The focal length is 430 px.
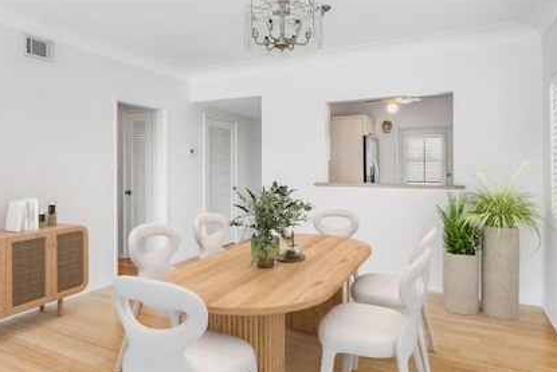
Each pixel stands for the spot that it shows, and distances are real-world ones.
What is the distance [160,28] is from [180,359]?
10.5 ft

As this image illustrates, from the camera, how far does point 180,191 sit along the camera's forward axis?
5497mm

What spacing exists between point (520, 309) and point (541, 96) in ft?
6.24

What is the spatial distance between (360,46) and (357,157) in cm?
233

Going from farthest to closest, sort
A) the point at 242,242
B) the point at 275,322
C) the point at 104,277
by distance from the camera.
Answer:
the point at 104,277
the point at 242,242
the point at 275,322

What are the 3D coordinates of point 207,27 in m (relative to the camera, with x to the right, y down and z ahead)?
(-0.66, -1.45, 3.87)

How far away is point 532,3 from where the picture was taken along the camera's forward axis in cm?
355

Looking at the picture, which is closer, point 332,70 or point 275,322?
point 275,322

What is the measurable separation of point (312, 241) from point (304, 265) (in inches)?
30.0

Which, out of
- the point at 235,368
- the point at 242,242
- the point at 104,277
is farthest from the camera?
the point at 104,277

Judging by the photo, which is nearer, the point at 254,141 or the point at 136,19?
the point at 136,19

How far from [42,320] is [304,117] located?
11.0 ft

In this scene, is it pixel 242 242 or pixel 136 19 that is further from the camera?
pixel 136 19

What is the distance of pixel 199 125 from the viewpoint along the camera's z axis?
232 inches

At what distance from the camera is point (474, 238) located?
12.9 feet

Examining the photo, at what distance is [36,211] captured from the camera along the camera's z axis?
3226 mm

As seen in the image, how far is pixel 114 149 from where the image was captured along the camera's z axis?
14.4 ft

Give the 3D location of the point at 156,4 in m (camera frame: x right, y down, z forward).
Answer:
(-0.96, -1.42, 3.28)

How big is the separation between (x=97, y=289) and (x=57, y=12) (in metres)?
2.63

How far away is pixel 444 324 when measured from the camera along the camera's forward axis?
365 cm

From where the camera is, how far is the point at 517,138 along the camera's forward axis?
4254 millimetres

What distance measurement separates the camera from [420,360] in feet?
8.05

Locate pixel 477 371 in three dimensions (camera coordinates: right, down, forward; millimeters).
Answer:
(1191, 1124, 2847)
